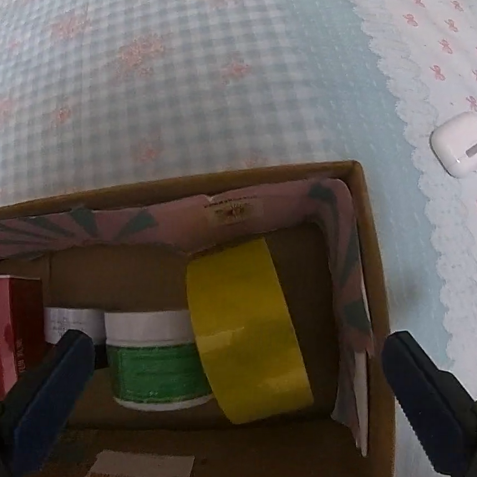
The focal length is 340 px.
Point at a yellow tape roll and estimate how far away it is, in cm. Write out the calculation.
Position in the image: (247, 330)
Endpoints: (197, 346), (292, 321)
Size in pixels = √((292 − 197)² + (346 − 321)²) = 98 px
Physical size ≈ 4.1 cm
Distance from the camera = focal length × physical size / size in pixels = 340 × 4.1 / 98 = 14.2 cm
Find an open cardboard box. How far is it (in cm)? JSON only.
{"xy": [374, 247], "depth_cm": 13.0}
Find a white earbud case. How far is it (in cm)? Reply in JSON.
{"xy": [463, 145], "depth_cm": 20.3}
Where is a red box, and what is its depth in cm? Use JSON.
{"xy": [5, 330], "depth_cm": 19.9}
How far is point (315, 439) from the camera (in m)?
0.174
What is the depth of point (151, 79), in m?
0.253
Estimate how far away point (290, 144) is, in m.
0.232
